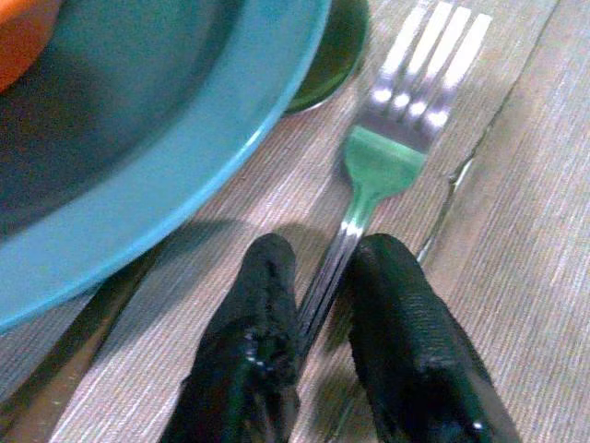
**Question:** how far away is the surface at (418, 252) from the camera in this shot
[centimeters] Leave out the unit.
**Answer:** 10.5

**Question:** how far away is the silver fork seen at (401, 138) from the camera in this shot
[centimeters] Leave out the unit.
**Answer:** 11.1

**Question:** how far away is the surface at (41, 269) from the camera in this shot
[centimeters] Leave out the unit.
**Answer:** 7.3

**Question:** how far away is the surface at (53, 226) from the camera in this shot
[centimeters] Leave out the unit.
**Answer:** 8.1

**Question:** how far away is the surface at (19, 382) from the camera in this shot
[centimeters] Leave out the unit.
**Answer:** 9.3

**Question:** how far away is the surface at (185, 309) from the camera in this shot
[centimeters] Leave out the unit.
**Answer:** 10.1

